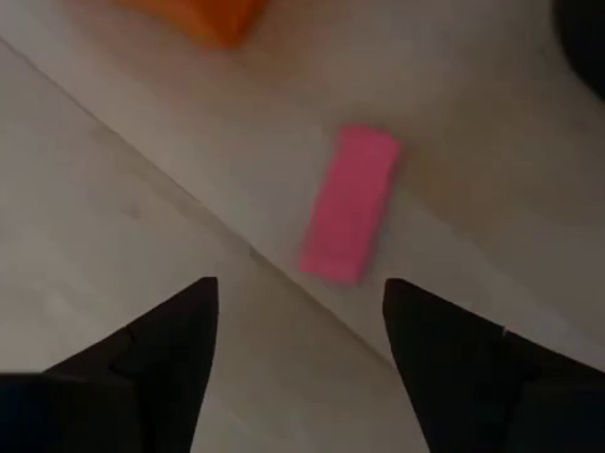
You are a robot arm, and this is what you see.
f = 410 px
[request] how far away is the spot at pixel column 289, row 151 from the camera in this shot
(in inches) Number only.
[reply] 5.6
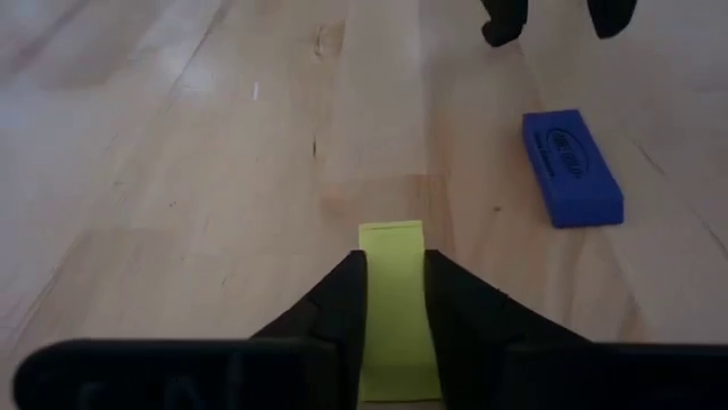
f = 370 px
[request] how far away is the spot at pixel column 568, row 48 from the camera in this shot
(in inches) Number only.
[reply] 5.8
